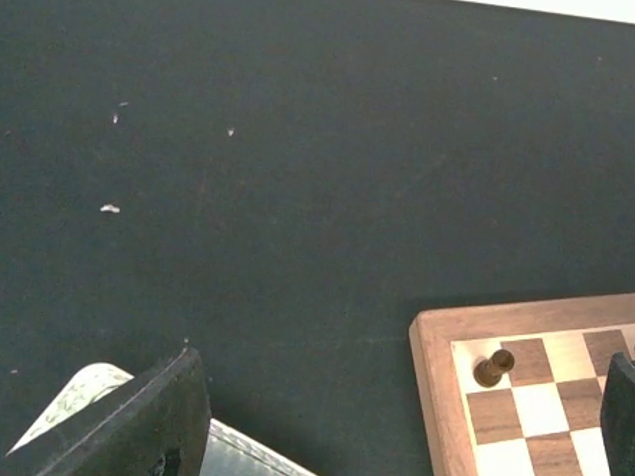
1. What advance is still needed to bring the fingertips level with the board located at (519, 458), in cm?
About 15.8 centimeters
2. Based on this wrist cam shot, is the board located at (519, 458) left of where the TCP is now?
No
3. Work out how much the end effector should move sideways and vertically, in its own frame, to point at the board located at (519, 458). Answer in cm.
Right by 6.4 centimeters; down by 20.9 centimeters
